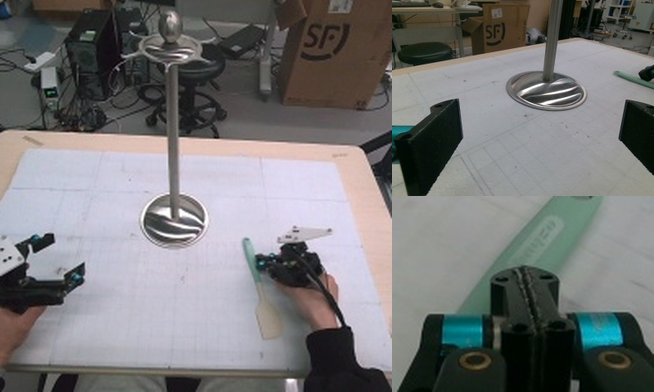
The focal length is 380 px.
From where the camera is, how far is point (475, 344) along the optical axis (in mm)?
78

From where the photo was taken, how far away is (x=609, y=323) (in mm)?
81

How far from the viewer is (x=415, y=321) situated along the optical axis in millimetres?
113

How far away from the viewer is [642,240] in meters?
0.123

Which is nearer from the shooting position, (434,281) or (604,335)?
(604,335)

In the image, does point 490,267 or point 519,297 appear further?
point 490,267

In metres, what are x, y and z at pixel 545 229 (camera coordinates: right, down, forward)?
(0.007, -0.021, 0.124)

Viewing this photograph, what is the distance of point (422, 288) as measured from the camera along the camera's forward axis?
118 millimetres

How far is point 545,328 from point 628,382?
0.062 ft

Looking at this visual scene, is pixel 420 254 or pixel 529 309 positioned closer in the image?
pixel 529 309

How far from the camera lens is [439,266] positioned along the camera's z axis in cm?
12.2

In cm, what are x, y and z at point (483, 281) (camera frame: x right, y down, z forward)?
(-1.3, -0.4, 11.5)

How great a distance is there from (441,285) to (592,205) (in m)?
0.057

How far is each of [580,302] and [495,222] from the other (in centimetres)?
4.1

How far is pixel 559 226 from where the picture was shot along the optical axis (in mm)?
125

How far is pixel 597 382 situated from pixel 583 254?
6.5cm

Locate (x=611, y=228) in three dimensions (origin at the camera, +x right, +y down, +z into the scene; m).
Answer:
(0.028, -0.022, 0.126)

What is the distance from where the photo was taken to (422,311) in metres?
0.114

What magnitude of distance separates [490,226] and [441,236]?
0.056 feet

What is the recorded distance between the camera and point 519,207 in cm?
13.2
